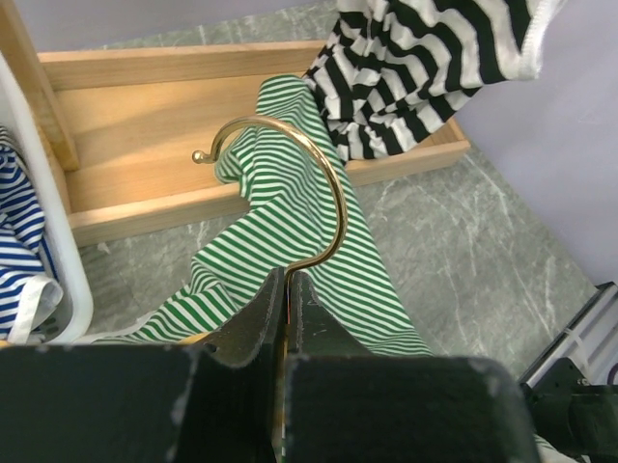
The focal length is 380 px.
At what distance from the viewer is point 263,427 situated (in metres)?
0.06

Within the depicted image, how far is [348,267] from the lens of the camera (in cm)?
41.5

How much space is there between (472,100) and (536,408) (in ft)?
1.65

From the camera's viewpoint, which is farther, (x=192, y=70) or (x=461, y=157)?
(x=461, y=157)

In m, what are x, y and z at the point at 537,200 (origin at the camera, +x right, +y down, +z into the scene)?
(0.393, -0.058, 0.641)

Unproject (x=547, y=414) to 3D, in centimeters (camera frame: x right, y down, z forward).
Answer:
(28.4, 21.4, 44.3)

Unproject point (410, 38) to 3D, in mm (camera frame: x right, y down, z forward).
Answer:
(112, -212, 406)

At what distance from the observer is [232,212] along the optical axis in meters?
0.48

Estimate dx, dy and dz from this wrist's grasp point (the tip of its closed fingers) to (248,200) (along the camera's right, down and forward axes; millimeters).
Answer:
(-60, -55, 273)

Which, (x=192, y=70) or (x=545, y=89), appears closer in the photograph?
(x=192, y=70)

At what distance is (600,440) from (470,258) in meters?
0.26

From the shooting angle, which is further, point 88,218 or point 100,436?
point 88,218

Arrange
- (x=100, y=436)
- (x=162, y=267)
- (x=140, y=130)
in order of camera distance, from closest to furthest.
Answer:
(x=100, y=436)
(x=162, y=267)
(x=140, y=130)

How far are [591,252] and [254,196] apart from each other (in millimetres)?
563

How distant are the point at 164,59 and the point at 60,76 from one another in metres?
0.13

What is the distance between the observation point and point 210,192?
430 millimetres

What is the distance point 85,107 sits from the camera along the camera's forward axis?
48.3 cm

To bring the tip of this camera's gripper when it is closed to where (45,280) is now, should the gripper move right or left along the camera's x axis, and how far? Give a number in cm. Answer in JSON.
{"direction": "left", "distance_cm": 20.7}

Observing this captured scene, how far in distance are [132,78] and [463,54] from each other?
1.360 ft

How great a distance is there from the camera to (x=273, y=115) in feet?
1.56

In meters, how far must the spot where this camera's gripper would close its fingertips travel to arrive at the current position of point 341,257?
0.27

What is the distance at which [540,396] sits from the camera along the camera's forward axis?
47.7 cm

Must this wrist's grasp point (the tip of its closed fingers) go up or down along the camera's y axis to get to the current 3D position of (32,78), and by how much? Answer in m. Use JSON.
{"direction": "up", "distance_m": 0.152}

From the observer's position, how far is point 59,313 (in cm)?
32.0

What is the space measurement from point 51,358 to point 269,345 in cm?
4.8

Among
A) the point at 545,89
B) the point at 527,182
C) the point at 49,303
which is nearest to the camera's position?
the point at 49,303

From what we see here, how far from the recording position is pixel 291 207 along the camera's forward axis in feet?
1.32
